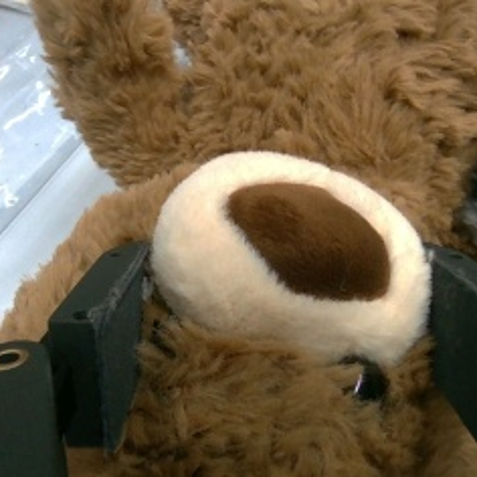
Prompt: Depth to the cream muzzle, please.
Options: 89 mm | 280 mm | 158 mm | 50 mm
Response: 89 mm

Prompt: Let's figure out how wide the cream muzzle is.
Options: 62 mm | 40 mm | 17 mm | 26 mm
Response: 40 mm

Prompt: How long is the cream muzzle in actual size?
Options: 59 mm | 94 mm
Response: 59 mm

